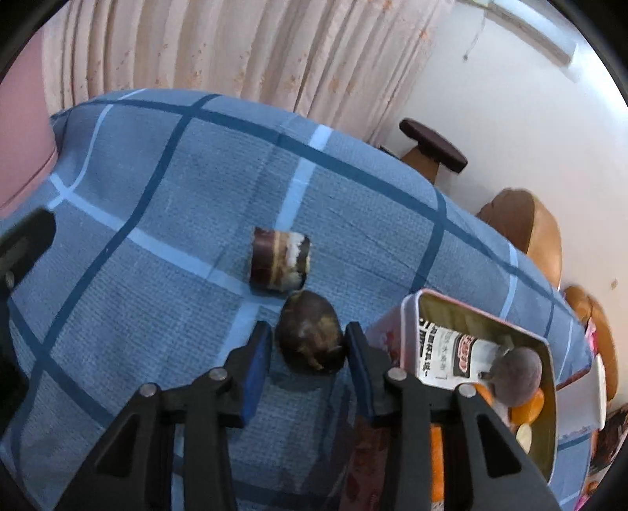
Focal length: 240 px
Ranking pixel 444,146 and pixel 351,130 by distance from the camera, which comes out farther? Pixel 351,130.
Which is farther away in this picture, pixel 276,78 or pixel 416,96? Pixel 416,96.
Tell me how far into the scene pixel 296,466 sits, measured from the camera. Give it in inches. Around 3.5 in.
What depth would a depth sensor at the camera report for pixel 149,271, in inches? Around 4.8 in.
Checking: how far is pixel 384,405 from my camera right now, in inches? Around 2.6 in.
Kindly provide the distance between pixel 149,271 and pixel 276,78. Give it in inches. Around 46.6 in.
